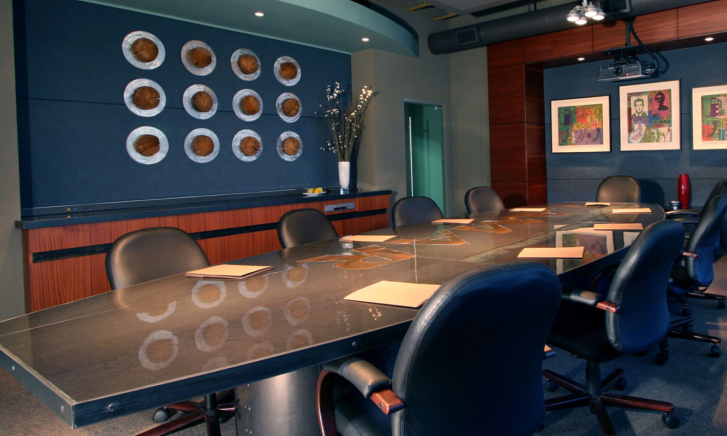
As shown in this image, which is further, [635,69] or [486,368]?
[635,69]

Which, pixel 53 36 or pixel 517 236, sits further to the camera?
pixel 53 36

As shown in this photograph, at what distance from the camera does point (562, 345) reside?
90.5 inches

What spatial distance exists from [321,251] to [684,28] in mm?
5178

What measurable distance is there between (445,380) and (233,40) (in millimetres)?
5093

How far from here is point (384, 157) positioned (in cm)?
686

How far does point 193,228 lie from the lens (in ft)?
15.2

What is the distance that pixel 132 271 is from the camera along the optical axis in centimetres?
262

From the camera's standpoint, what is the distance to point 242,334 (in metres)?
1.59

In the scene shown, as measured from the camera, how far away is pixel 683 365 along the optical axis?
3.09 metres

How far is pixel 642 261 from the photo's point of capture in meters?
2.02

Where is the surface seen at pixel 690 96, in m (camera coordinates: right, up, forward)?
(3.94, 1.46, 6.35)

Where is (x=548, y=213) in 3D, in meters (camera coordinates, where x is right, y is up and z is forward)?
(1.54, 0.04, 4.44)

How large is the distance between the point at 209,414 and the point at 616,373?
79.7 inches

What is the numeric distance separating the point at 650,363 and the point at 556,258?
4.10ft

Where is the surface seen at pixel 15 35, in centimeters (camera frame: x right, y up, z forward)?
(-263, 138, 427)

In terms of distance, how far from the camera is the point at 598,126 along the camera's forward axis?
713 cm

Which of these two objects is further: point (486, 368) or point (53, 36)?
point (53, 36)

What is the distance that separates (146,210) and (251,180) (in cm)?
152

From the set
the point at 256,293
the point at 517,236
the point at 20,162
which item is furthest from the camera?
the point at 20,162

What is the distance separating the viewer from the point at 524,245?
2.91 meters

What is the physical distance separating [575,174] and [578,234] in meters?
4.56

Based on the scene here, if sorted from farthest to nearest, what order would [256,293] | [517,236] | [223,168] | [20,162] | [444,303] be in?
[223,168], [20,162], [517,236], [256,293], [444,303]
